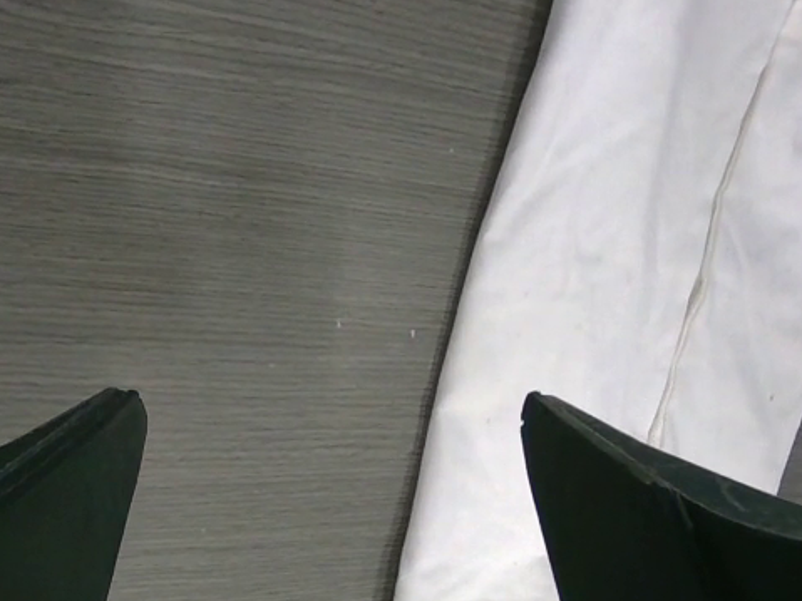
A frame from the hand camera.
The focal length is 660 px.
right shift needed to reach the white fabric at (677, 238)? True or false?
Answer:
True
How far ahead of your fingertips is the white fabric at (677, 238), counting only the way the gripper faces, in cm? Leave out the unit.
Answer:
15.0
